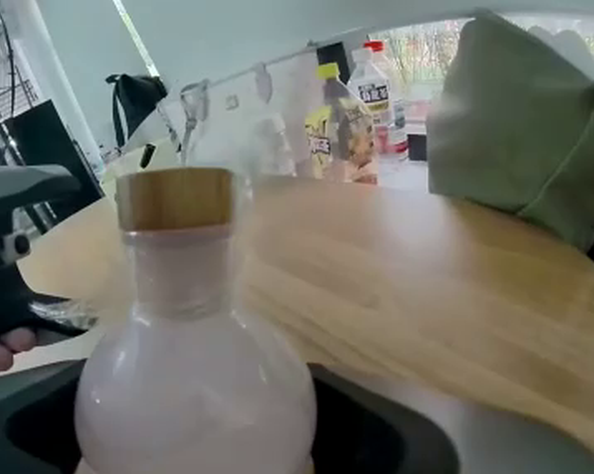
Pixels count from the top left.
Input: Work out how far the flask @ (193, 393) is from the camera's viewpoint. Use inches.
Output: The flask @ (193, 393) sits 2.4 inches from the camera.
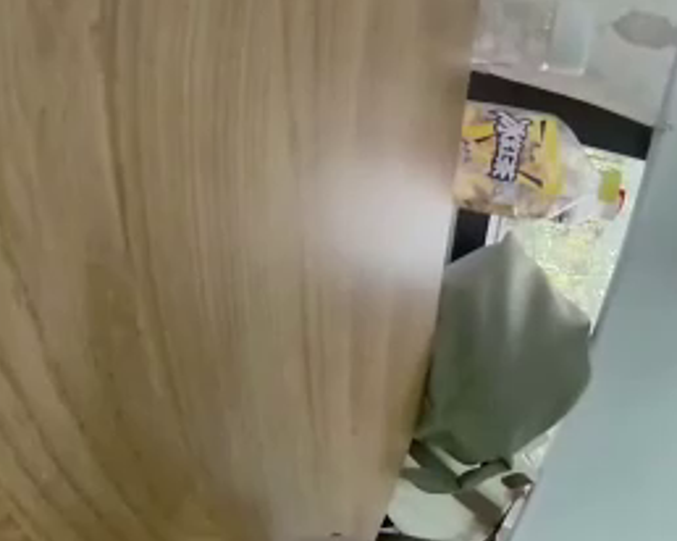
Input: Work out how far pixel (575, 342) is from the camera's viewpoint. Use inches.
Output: Pixel (575, 342) sits 16.0 inches from the camera.
